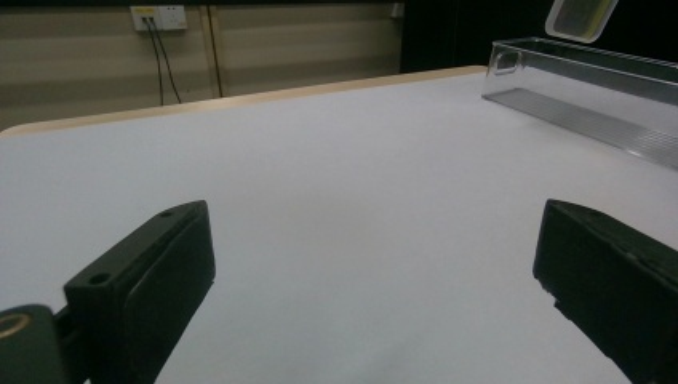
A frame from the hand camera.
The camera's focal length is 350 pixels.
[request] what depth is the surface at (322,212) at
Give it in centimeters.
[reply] about 25.6 cm
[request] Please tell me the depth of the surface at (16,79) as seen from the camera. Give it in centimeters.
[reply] about 110.2 cm
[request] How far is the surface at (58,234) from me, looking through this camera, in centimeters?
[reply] about 22.4 cm
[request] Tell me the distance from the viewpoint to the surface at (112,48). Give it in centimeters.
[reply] about 120.1 cm
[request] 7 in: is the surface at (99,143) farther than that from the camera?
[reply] yes
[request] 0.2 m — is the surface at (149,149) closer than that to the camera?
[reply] no
